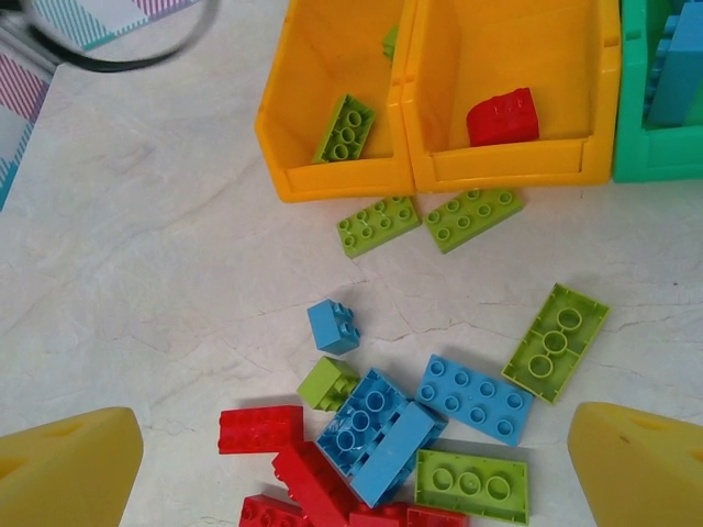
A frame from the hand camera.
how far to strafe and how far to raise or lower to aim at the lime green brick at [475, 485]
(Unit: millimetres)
73 millimeters right; 153 millimeters down

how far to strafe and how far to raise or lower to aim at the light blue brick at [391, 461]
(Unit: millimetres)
25 millimeters right; 144 millimeters down

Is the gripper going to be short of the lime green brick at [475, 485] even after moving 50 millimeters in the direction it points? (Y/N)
Y

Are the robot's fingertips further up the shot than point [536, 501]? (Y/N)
Y

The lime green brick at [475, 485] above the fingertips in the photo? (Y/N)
N

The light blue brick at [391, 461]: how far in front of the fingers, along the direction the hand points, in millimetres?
approximately 109 millimeters

